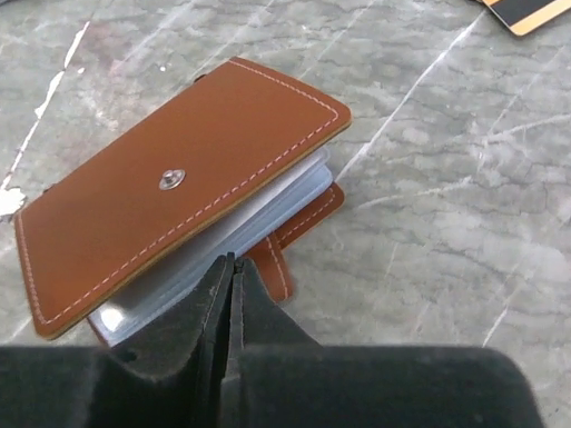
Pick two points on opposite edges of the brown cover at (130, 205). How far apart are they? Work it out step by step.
Physical span ≈ 10.4 cm
Edge pixels: (25, 282), (301, 82)
Span in the image = √((301 - 25)² + (282 - 82)²) = 341 px
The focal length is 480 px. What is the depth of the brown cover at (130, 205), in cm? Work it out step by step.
Distance = focal length · physical span / span in the image = 480 · 10.4 / 341 = 14.6 cm
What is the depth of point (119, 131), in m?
0.201
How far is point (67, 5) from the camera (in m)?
0.223
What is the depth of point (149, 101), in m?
0.204
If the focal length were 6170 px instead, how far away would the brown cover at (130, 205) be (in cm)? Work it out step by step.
Distance = focal length · physical span / span in the image = 6170 · 10.4 / 341 = 188.2 cm
